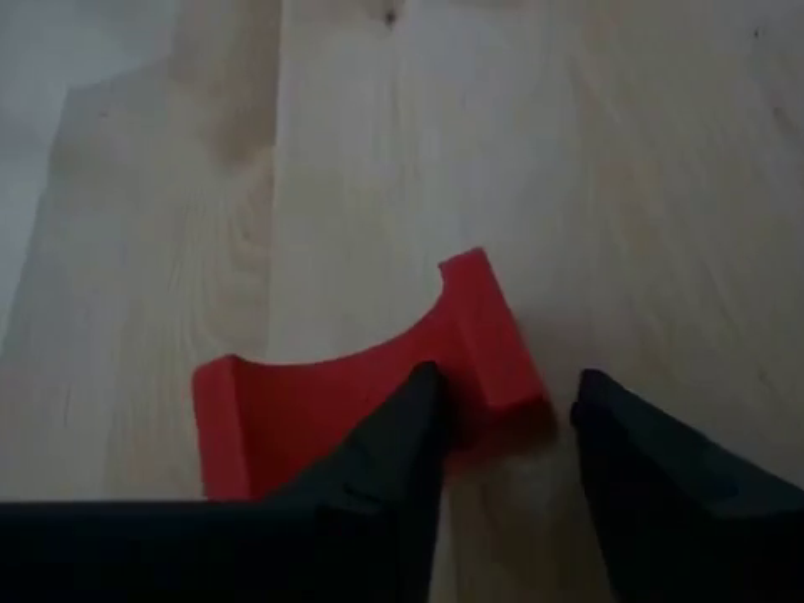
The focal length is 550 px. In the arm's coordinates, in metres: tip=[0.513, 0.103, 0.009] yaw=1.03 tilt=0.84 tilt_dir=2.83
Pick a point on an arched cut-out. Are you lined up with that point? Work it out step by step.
Arched cut-out: pixel (359, 394)
Spot straight below the gripper: (505, 395)
Offset right in the picture ≈ -0.028 m
Offset up in the picture ≈ 0.000 m
Picture right, in the arm's axes = (cos(yaw), sin(yaw)) = (cos(1.03), sin(1.03)) = (0.515, 0.857)
Picture up, in the arm's axes = (-sin(yaw), cos(yaw)) = (-0.857, 0.515)
Move = offset right * picture right + offset up * picture up = -0.028 * (0.515, 0.857) + 0.000 * (-0.857, 0.515) = (-0.014, -0.024) m
Target = tip + move = (0.513, 0.103) + (-0.014, -0.024) = (0.499, 0.079) m
Length of the move = sqrt((-0.014)^2 + (-0.024)^2) = 0.028 m
Lined up (within 0.02 m)? 0.028 >= 0.02, so no
